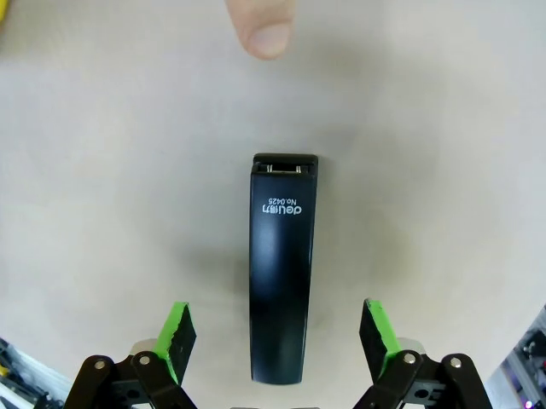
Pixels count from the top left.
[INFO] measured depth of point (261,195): 12.7 cm.
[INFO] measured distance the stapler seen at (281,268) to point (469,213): 12.0 cm.
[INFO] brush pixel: No brush in this image.
